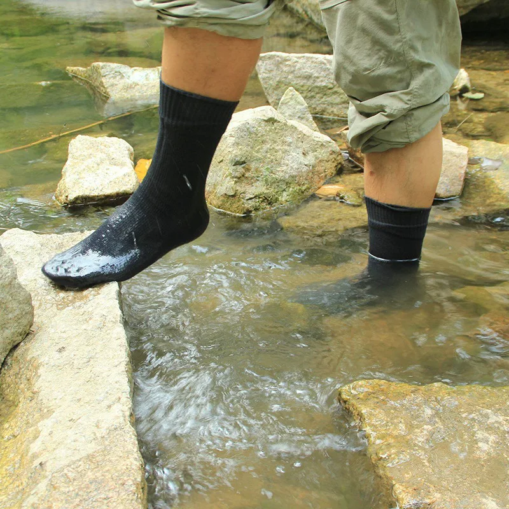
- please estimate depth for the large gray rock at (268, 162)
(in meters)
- 2.17 m
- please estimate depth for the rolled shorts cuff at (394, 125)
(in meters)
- 1.42 m
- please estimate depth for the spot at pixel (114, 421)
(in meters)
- 1.17 m
